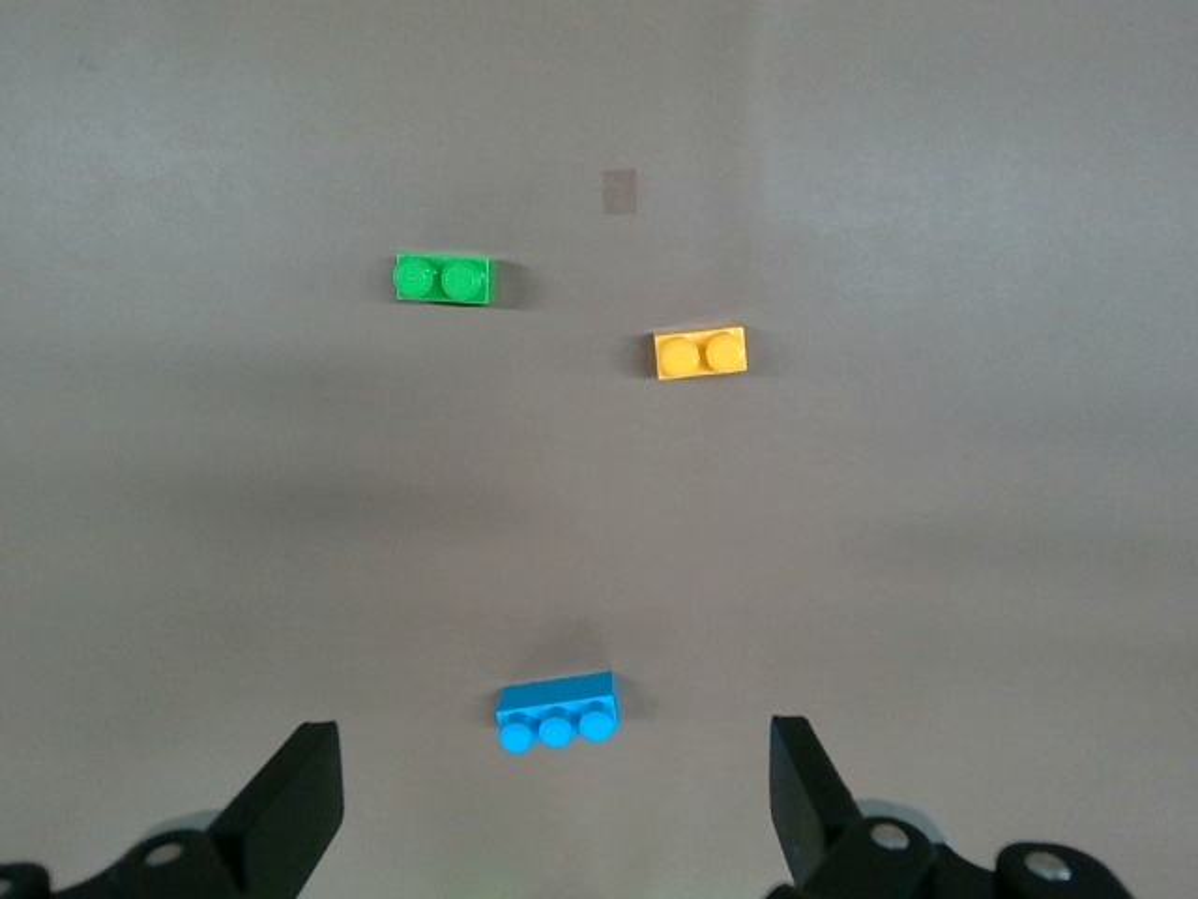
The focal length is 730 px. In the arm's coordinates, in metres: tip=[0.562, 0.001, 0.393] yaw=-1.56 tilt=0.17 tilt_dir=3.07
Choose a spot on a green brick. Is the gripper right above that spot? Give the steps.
Green brick: pixel (425, 280)
Where the gripper would land: (597, 405)
Offset right in the picture ≈ -0.110 m
Offset up in the picture ≈ 0.096 m
Picture right, in the arm's axes = (cos(yaw), sin(yaw)) = (cos(-1.56), sin(-1.56)) = (0.011, -1.000)
Picture up, in the arm's axes = (-sin(yaw), cos(yaw)) = (1.000, 0.011)
Move = offset right · picture right + offset up · picture up = -0.110 · (0.011, -1.000) + 0.096 · (1.000, 0.011) = (0.095, 0.111) m
New position = tip + move = (0.562, 0.001) + (0.095, 0.111) = (0.657, 0.112) m
Length of the move = √(0.095² + 0.111²) = 0.146 m
Lined up (within 0.02 m)? 0.146 ≥ 0.02, so no
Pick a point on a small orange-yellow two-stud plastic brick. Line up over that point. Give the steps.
Small orange-yellow two-stud plastic brick: pixel (687, 354)
Where the gripper would land: (597, 405)
Offset right in the picture ≈ 0.063 m
Offset up in the picture ≈ 0.041 m
Picture right, in the arm's axes = (cos(yaw), sin(yaw)) = (cos(-1.56), sin(-1.56)) = (0.011, -1.000)
Picture up, in the arm's axes = (-sin(yaw), cos(yaw)) = (1.000, 0.011)
Move = offset right · picture right + offset up · picture up = 0.063 · (0.011, -1.000) + 0.041 · (1.000, 0.011) = (0.042, -0.063) m
New position = tip + move = (0.562, 0.001) + (0.042, -0.063) = (0.604, -0.062) m
Length of the move = √(0.042² + (-0.063)²) = 0.076 m
Lined up before the move (within 0.02 m)? 0.076 ≥ 0.02, so no
